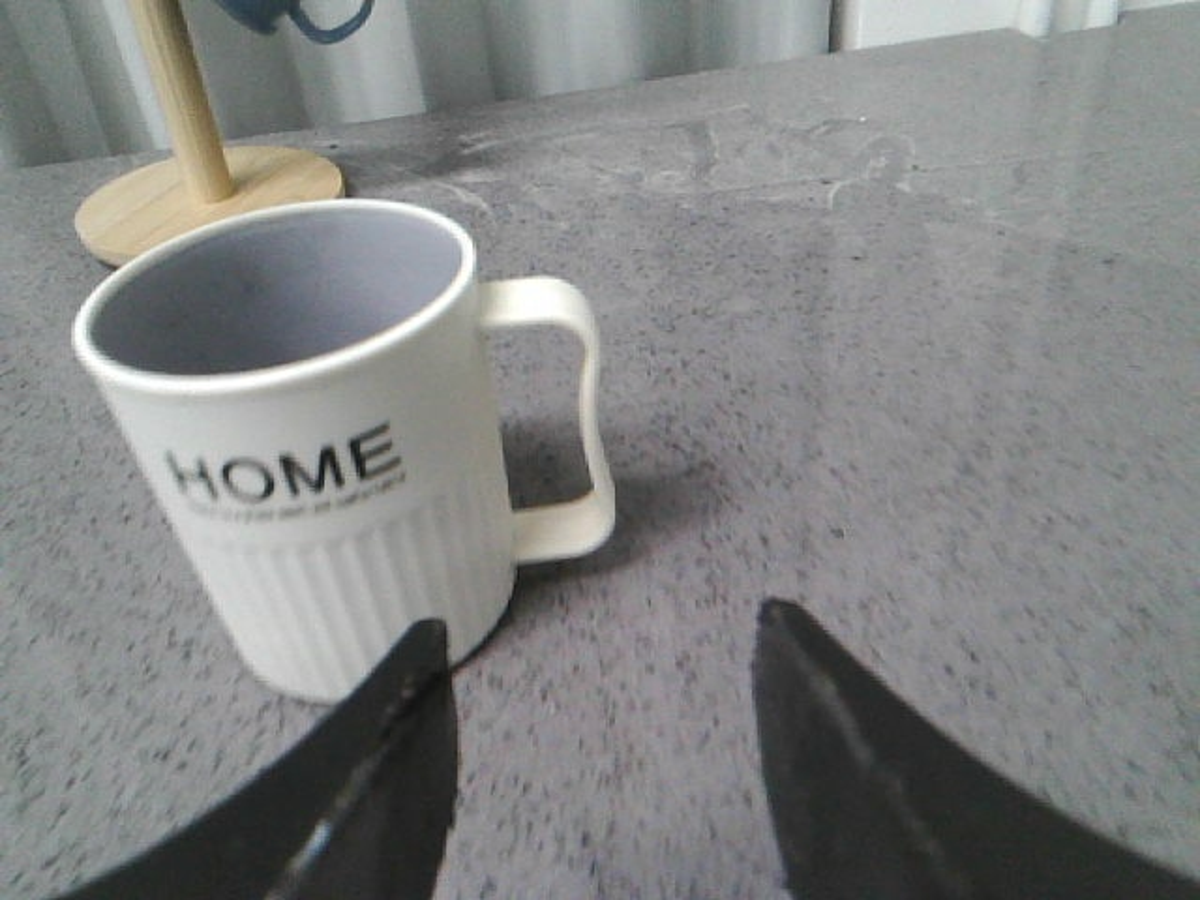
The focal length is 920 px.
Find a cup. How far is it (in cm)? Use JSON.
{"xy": [276, 482], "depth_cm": 18.2}
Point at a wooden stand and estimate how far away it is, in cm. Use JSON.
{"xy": [210, 182], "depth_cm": 44.7}
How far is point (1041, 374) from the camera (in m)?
0.318
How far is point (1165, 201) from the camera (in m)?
0.414
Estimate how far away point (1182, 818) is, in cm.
19.0
